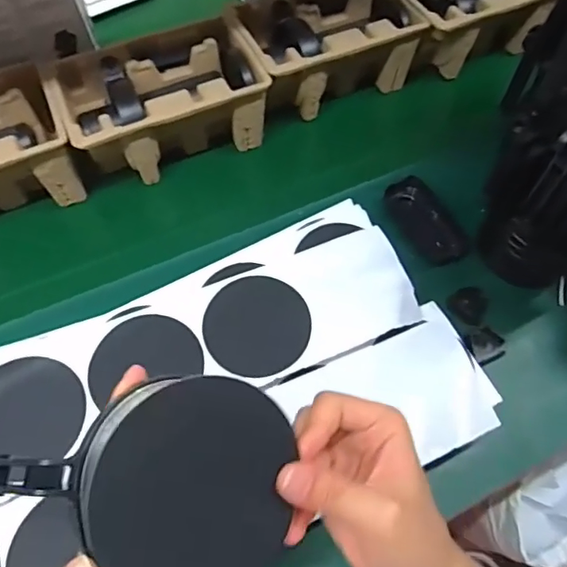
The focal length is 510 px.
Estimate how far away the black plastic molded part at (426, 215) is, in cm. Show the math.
Edges: (396, 182), (455, 261)
Actual span: about 11.0 cm
Apparent span = sqrt((455 - 396)^2 + (261 - 182)^2) = 99 px
Depth = focal length * actual span / apparent span = 510 * 11.0 / 99 = 56.7 cm
